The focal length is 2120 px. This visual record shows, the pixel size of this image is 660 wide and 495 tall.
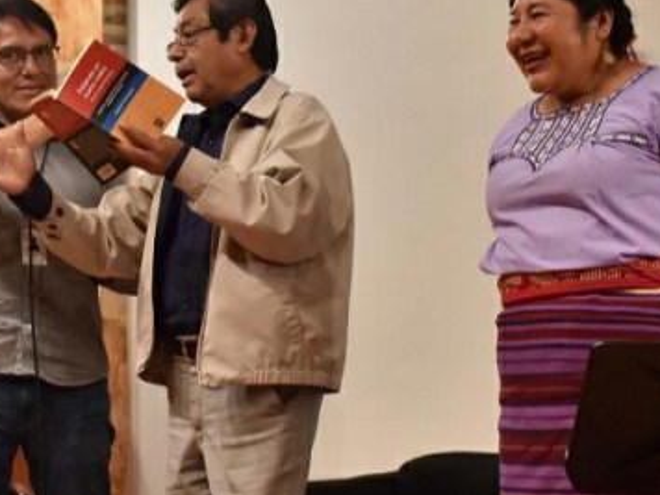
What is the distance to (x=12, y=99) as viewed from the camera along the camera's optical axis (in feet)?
14.9

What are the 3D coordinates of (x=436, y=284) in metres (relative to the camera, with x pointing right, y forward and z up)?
(0.39, 7.74, -0.14)

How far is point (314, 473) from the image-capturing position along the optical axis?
8342 mm

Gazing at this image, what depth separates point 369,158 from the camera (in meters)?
8.02

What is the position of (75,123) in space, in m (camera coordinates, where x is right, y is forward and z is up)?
(-0.48, 4.00, 0.23)

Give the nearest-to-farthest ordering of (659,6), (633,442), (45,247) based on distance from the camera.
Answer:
(633,442) < (45,247) < (659,6)

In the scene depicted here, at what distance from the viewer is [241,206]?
12.5ft

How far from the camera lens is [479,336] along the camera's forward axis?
7.60 meters

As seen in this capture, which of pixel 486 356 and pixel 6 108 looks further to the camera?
pixel 486 356

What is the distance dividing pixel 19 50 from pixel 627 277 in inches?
66.0

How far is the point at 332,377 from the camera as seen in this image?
13.0 feet

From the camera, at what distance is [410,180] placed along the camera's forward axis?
7.86m

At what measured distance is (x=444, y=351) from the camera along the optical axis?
7.71 m

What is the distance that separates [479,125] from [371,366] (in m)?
1.03

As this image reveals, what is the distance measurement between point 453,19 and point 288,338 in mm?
4022

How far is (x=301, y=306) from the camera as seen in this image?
155 inches

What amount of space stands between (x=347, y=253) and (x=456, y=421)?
3695 millimetres

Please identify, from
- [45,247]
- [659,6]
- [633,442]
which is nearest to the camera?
[633,442]

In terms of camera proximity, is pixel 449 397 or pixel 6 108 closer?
pixel 6 108

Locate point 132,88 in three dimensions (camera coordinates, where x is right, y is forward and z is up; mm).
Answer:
(-368, 3957, 297)

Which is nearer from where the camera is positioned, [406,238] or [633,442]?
[633,442]

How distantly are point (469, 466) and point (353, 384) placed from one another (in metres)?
3.36

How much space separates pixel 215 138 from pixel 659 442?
1.34 m
